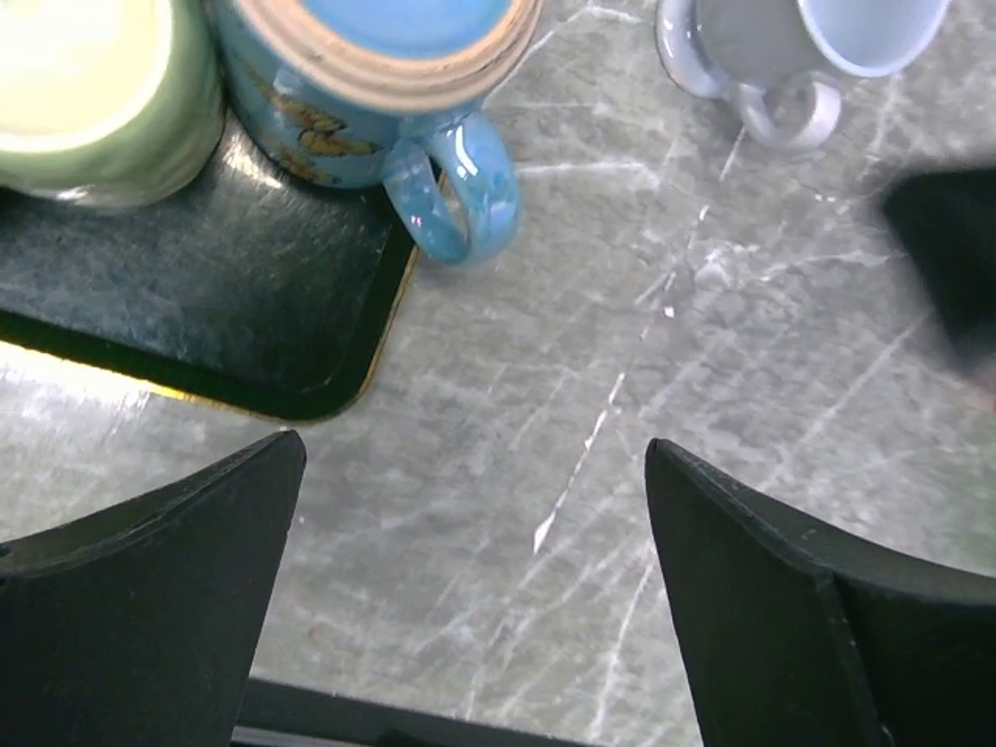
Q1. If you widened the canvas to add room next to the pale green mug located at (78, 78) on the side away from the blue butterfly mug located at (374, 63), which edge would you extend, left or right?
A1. Left

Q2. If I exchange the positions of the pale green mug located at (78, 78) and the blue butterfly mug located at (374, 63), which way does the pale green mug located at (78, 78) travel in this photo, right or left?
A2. Right

